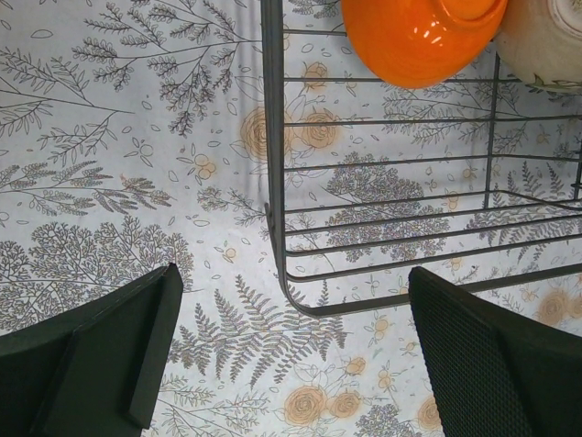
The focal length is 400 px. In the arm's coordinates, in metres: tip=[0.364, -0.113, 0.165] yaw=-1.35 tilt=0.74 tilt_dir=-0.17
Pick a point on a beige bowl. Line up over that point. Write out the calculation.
Beige bowl: at (575, 41)
Spot straight below the gripper: (225, 207)
Error right in the image: about 0.196 m
Error up in the image: about 0.109 m
Image right, in the arm's axes = (cos(yaw), sin(yaw)) = (cos(-1.35), sin(-1.35)) = (0.219, -0.976)
Image up, in the arm's axes = (-sin(yaw), cos(yaw)) = (0.976, 0.219)
Move = error right * image right + error up * image up = 0.196 * (0.219, -0.976) + 0.109 * (0.976, 0.219) = (0.149, -0.167) m
Target = tip + move = (0.364, -0.113) + (0.149, -0.167) = (0.513, -0.280) m
Distance to move = sqrt(0.149^2 + (-0.167)^2) = 0.224 m
Lined up before the move (within 0.02 m)? 0.224 >= 0.02, so no
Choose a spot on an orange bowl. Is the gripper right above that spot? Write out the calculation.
Orange bowl: at (418, 37)
Spot straight below the gripper: (225, 207)
Error right in the image: about 0.109 m
Error up in the image: about 0.112 m
Image right, in the arm's axes = (cos(yaw), sin(yaw)) = (cos(-1.35), sin(-1.35)) = (0.219, -0.976)
Image up, in the arm's axes = (-sin(yaw), cos(yaw)) = (0.976, 0.219)
Move = error right * image right + error up * image up = 0.109 * (0.219, -0.976) + 0.112 * (0.976, 0.219) = (0.133, -0.082) m
Target = tip + move = (0.364, -0.113) + (0.133, -0.082) = (0.497, -0.195) m
Distance to move = sqrt(0.133^2 + (-0.082)^2) = 0.156 m
Lined up (within 0.02 m)? 0.156 >= 0.02, so no
